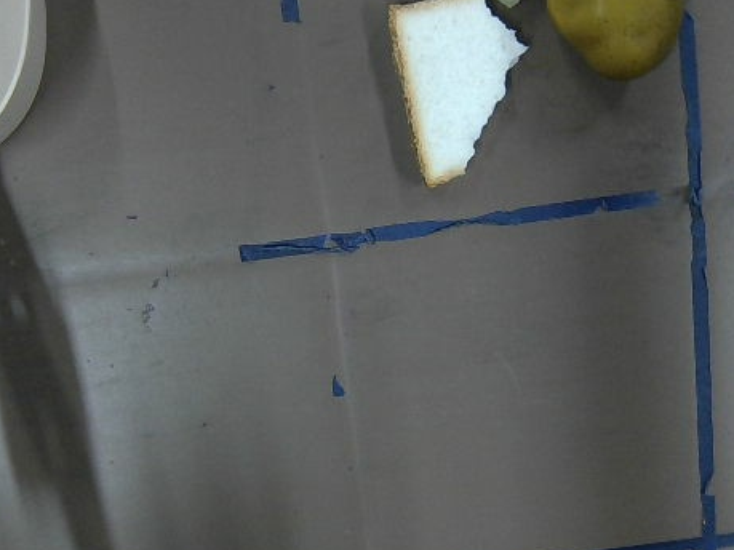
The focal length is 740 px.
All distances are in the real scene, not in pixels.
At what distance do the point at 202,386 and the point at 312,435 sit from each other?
0.080m

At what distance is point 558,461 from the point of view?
1.639 ft

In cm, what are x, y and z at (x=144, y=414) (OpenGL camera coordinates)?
(-14.6, -9.2, -47.5)

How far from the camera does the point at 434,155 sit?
453 millimetres

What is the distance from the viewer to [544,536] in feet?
1.662

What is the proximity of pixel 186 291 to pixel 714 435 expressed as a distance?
0.361m

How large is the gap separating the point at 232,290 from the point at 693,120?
303mm

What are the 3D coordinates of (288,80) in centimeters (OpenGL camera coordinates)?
(-4.8, 11.7, -45.4)

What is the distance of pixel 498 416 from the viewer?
0.492 meters

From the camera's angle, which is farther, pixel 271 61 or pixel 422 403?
pixel 422 403

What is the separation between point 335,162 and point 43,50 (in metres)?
0.184

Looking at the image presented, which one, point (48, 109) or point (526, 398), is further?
point (526, 398)

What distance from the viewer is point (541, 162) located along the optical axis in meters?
0.472

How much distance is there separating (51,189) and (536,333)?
0.320 meters

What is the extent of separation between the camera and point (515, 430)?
49.5cm

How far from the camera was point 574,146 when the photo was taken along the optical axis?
1.549 ft

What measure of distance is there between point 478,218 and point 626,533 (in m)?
0.241

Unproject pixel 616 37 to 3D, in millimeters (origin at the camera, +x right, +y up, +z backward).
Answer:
(135, 129, -420)

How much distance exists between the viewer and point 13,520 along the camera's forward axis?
0.473 metres

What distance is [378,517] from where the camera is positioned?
1.629ft

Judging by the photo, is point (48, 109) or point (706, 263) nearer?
point (48, 109)
